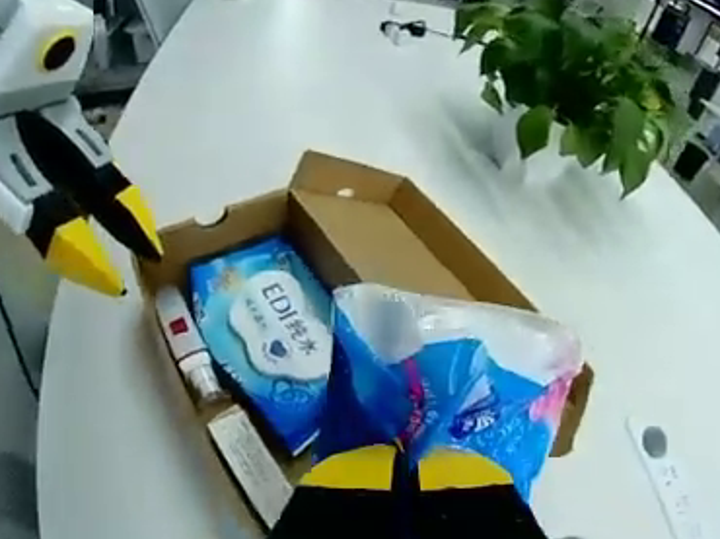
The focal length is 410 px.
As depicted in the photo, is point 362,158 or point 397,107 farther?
point 397,107

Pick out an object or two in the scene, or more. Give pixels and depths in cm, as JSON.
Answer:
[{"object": "white remote-like bar", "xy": [678, 514], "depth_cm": 27.6}, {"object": "potted green plant", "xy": [578, 76], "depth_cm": 42.0}, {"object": "blue tissue pack", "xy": [265, 327], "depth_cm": 33.5}, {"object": "open brown shoe box", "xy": [376, 216], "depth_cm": 42.9}]

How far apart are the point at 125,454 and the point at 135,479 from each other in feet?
0.075

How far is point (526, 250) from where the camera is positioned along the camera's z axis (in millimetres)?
504

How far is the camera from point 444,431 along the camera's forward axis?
0.103m

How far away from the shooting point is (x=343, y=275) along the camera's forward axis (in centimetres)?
33.1

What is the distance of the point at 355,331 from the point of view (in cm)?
13.1

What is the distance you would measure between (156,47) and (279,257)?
2.534 ft

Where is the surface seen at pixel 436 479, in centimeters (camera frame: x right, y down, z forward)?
(1.7, 4.9, 8.6)

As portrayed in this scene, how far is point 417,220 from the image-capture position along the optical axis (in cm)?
45.0

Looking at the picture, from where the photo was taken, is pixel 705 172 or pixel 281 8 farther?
pixel 705 172

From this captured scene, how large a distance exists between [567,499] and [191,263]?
0.400m

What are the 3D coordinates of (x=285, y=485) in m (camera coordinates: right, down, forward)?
(-0.049, 0.133, 0.226)

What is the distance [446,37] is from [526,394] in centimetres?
125.7

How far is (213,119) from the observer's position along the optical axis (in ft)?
1.929

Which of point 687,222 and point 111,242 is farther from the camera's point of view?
point 687,222

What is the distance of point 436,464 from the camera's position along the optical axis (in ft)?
0.304

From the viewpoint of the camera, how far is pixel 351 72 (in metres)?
0.776
